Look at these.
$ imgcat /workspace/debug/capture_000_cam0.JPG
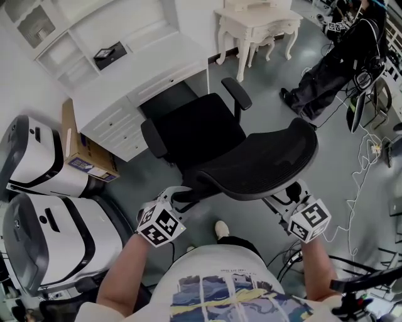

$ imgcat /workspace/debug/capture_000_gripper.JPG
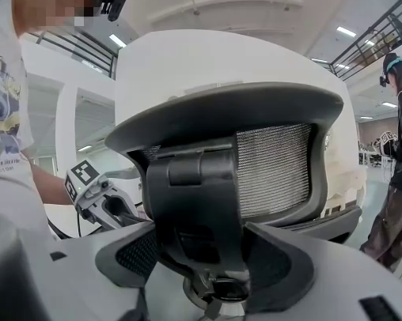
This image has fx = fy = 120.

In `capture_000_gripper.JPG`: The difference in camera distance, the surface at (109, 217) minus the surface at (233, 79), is -1019 mm.
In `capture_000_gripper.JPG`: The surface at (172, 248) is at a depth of 92 mm.
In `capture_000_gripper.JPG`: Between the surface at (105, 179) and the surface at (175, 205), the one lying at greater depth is the surface at (105, 179).
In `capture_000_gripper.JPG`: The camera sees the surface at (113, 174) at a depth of 1176 mm.
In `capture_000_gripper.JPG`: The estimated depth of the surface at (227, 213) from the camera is 76 mm.
